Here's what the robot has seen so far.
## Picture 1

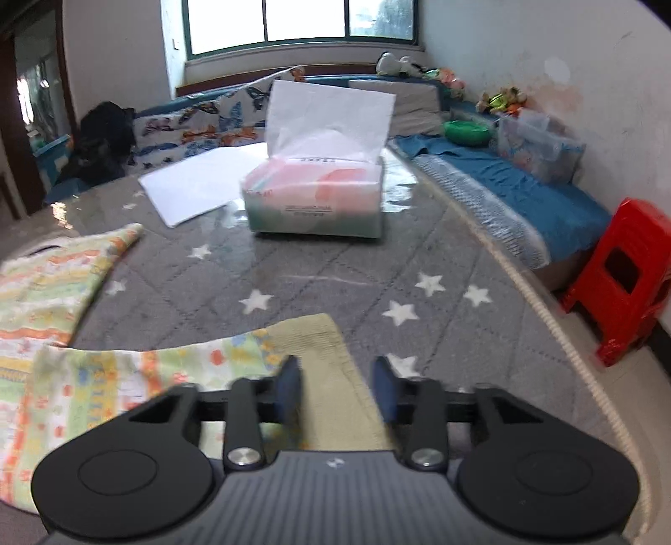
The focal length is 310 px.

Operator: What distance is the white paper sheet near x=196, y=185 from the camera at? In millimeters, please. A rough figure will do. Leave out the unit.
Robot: 395
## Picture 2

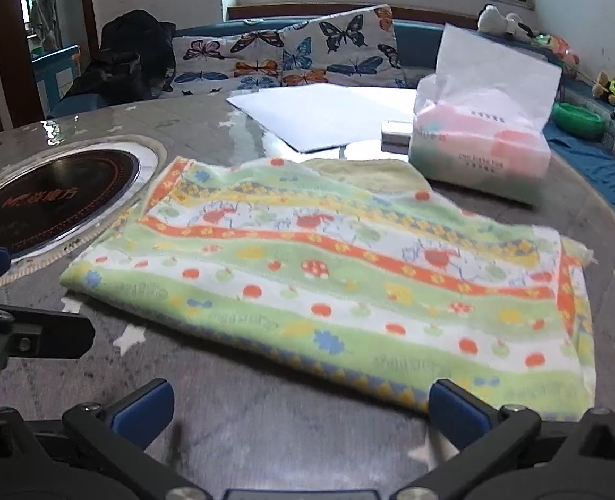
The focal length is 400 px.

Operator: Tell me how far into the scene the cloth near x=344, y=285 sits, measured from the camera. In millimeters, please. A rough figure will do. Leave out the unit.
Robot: 200
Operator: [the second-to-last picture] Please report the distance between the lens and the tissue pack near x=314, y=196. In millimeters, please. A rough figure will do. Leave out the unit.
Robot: 241
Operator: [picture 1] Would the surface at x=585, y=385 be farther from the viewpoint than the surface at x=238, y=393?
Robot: Yep.
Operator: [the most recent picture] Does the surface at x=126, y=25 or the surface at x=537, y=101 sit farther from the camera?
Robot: surface at x=126, y=25
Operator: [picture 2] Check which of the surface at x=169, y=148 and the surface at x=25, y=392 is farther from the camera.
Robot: surface at x=169, y=148
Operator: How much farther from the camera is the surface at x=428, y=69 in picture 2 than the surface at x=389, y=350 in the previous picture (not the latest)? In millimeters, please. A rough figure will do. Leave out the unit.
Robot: 1703
